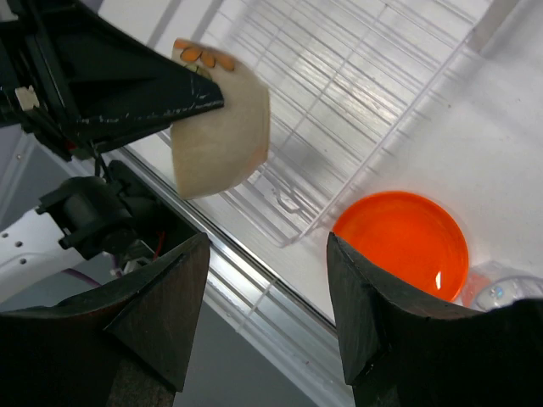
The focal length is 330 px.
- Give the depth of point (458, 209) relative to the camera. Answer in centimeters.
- About 37 cm.
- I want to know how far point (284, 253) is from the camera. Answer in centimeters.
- The depth is 43 cm.
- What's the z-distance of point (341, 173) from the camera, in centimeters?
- 40 cm or so.
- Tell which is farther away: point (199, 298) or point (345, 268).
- Probably point (199, 298).
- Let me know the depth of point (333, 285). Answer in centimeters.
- Its depth is about 13 cm.
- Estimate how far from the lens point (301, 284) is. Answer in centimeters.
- About 43 cm from the camera.
